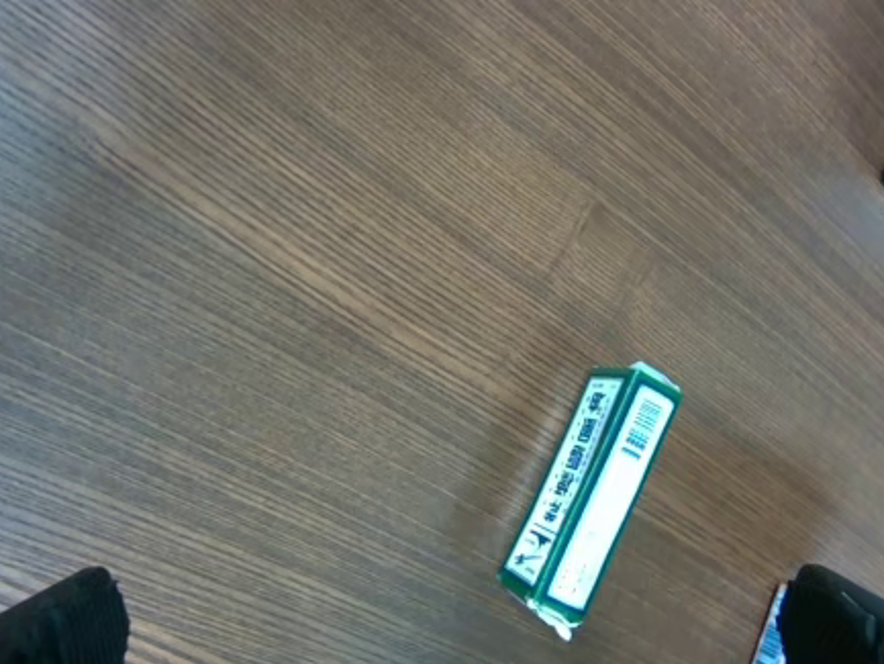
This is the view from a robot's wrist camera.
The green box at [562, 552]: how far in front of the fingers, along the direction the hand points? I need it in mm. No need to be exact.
113mm
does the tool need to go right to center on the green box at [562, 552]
yep
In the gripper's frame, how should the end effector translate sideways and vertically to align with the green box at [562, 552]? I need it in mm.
right 38mm / down 90mm
